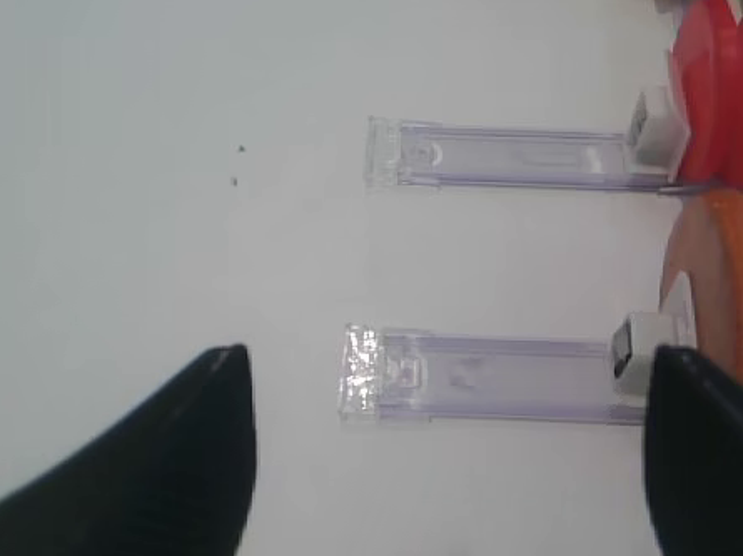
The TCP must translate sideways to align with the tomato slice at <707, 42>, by 4.3 inches to the right.
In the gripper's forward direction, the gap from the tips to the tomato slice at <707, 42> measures 9.3 inches.
